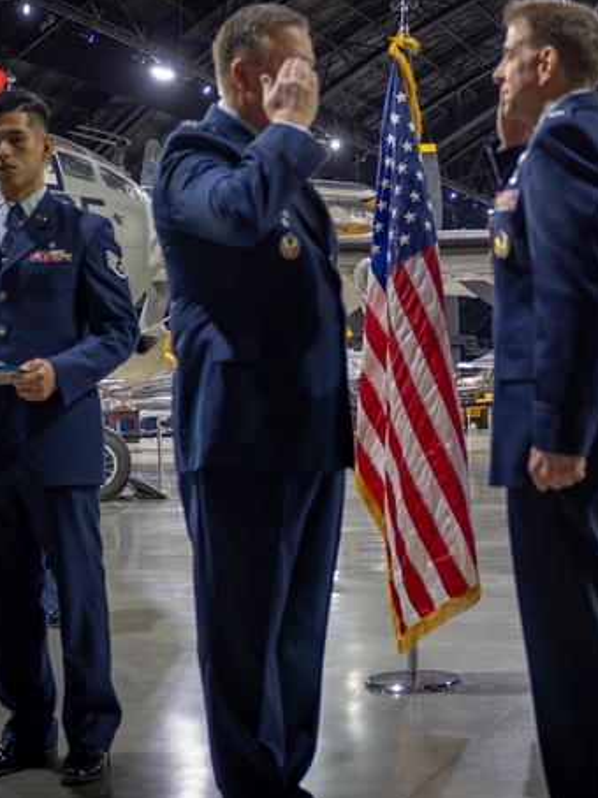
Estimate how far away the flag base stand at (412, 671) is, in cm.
436.3
